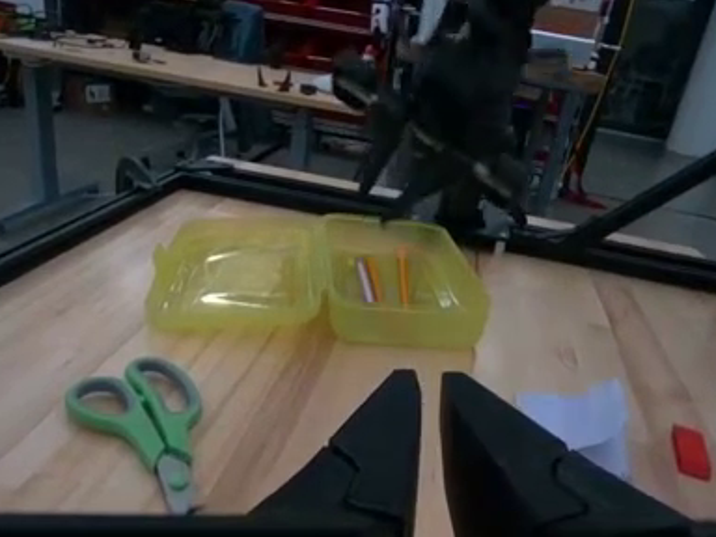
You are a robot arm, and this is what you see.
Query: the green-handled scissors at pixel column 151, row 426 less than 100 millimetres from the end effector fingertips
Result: Nope
